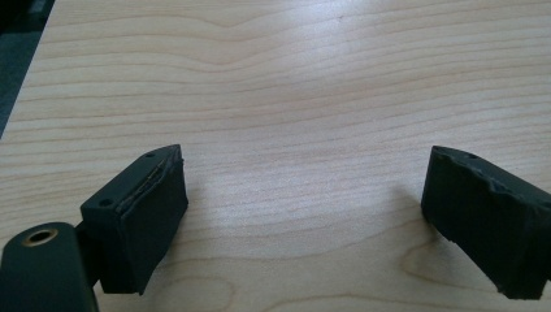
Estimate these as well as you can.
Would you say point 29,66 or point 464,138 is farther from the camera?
Point 29,66.
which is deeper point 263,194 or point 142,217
Point 263,194.
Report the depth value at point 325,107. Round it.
5 inches.
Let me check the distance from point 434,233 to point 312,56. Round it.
3 inches.
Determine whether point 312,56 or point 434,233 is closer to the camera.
Point 434,233.
